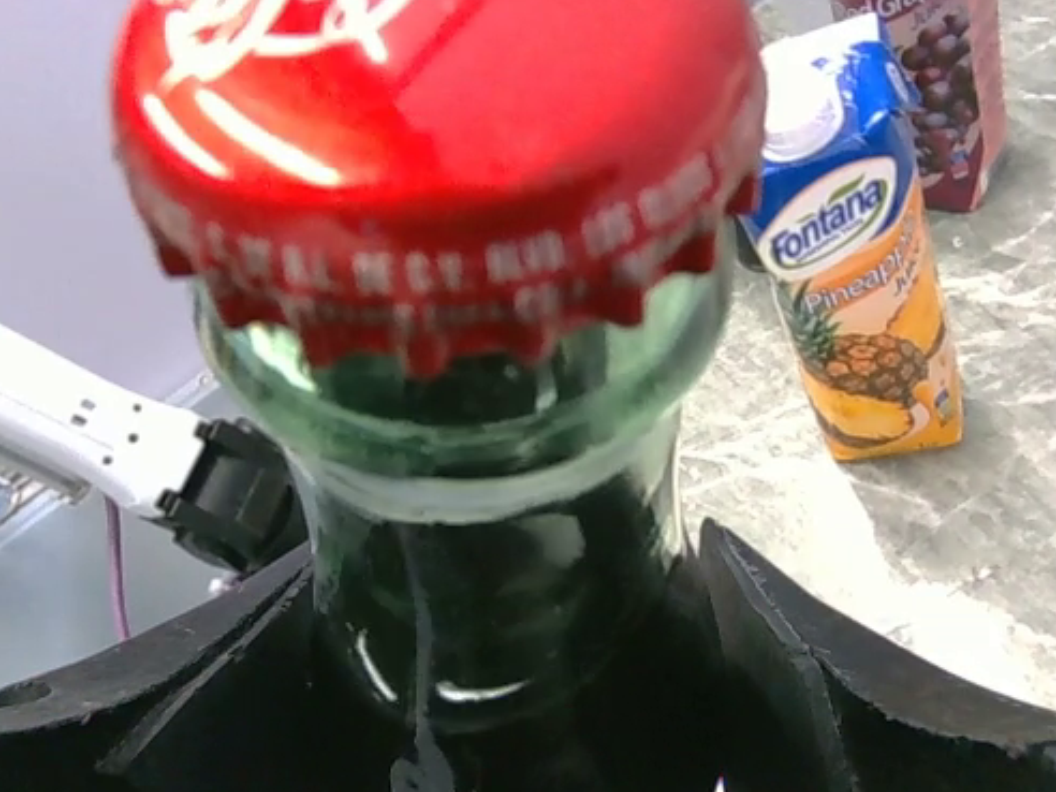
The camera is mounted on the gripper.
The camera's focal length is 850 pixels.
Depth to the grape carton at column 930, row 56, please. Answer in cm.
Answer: Roughly 43.9 centimetres.
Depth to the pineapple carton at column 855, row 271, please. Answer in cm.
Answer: Roughly 34.3 centimetres.
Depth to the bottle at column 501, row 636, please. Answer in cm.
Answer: Roughly 8.9 centimetres.
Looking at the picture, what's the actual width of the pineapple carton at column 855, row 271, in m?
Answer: About 0.070 metres across.
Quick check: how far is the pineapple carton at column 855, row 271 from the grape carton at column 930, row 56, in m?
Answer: Roughly 0.179 metres in a straight line.
